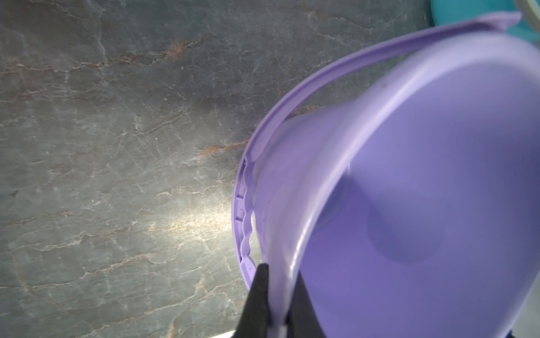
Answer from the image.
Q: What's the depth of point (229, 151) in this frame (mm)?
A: 227
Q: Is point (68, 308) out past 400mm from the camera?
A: No
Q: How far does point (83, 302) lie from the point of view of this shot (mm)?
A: 208
